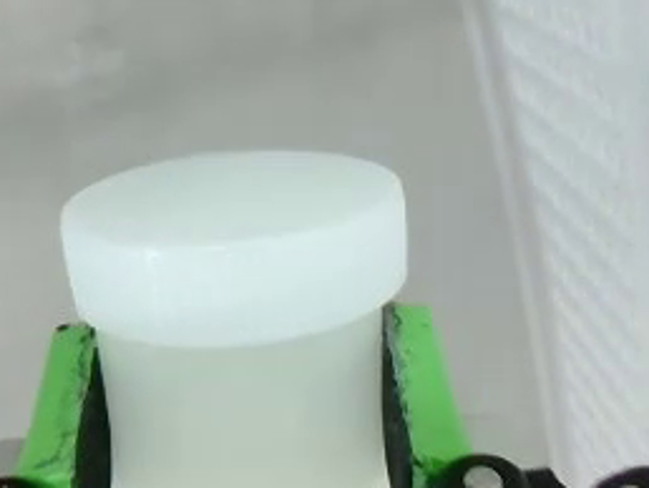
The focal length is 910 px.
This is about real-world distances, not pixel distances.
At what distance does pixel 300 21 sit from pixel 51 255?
8.8cm

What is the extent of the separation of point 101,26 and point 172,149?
3.5 cm

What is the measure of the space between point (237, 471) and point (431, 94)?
117 mm

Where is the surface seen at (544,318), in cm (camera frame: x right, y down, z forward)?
(6.1, 2.1, 24.9)

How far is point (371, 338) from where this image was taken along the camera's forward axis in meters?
0.137

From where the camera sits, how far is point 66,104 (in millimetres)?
210

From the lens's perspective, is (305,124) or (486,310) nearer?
(305,124)

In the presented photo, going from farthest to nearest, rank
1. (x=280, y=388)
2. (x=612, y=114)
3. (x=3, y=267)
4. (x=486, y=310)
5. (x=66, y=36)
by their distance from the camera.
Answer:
(x=486, y=310) > (x=3, y=267) > (x=66, y=36) > (x=612, y=114) > (x=280, y=388)

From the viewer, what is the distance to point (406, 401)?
5.05 inches

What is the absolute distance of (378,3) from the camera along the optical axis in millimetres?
207

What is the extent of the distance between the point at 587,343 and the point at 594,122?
0.247 ft

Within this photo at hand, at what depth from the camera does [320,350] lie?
0.428 ft

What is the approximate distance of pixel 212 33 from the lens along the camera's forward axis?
0.676ft

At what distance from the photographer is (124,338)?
13.0 centimetres

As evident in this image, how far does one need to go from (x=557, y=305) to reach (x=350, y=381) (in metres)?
0.123

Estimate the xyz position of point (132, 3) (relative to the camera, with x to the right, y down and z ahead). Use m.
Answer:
(-0.044, -0.055, 0.201)

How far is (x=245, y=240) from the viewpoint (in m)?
0.123

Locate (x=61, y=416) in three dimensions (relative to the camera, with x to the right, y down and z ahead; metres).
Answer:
(-0.037, 0.025, 0.123)

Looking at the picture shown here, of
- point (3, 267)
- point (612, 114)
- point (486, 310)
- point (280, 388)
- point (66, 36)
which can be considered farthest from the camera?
point (486, 310)

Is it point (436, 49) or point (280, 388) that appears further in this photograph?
point (436, 49)

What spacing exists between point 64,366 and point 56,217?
97mm

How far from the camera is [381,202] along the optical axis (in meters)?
0.135

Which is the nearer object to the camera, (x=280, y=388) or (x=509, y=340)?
(x=280, y=388)
